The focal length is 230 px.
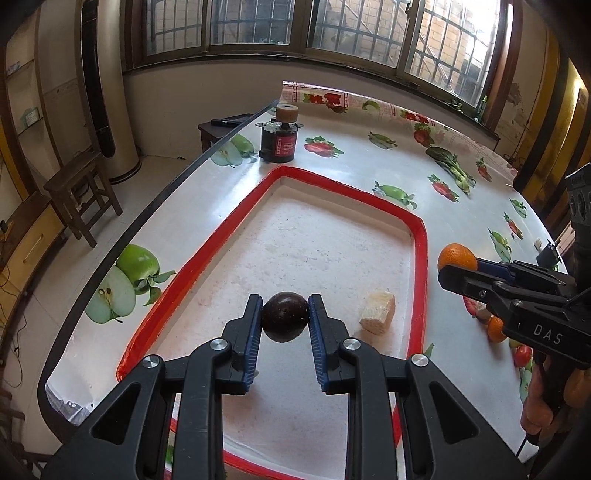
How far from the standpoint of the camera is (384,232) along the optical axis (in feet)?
0.879

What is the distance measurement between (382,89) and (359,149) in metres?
0.969

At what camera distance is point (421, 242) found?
23.8 centimetres

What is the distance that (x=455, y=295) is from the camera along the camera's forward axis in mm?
216

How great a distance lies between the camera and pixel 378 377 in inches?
2.34

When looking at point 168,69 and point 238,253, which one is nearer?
point 238,253

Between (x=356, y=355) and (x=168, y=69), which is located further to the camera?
(x=168, y=69)

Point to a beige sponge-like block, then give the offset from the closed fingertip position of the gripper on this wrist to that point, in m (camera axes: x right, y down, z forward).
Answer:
[377,312], offset (0.076, 0.022, 0.037)

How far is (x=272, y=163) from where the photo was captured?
13.78 inches

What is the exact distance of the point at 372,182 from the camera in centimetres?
34.7

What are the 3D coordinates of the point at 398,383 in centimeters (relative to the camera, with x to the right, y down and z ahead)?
(4.1, 5.1, 6.3)

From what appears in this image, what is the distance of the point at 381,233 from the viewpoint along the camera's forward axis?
266mm

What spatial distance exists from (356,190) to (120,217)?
1543mm

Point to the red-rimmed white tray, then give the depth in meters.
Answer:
[419, 258], 0.226 meters

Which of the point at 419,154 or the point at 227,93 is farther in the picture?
the point at 227,93

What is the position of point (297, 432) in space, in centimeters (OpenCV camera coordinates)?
(1.0, 14.1, 12.4)

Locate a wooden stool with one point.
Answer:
(78, 191)

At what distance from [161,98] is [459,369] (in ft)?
6.570

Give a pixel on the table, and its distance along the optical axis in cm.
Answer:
[369, 166], 38.0 cm

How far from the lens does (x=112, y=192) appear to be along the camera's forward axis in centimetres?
114.1

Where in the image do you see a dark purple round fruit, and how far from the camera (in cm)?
(284, 315), 10.7 cm

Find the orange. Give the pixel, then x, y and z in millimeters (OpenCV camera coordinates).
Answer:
(457, 258), at (126, 12, 130)
